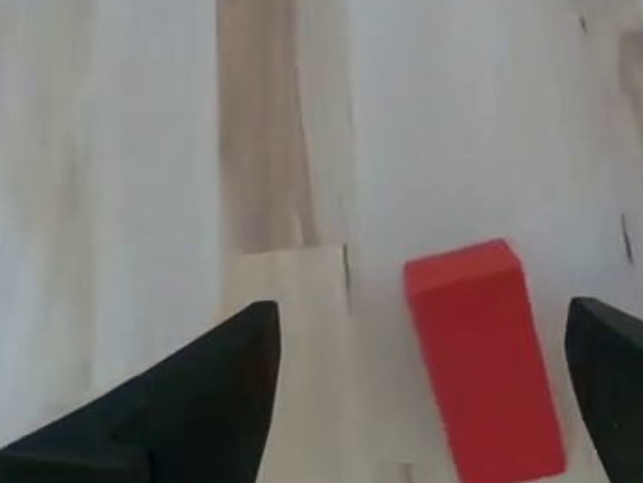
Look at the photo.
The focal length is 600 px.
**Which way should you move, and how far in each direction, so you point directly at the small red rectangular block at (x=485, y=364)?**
17 millimetres right; 25 millimetres down

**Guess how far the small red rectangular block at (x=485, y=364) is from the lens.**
142 millimetres

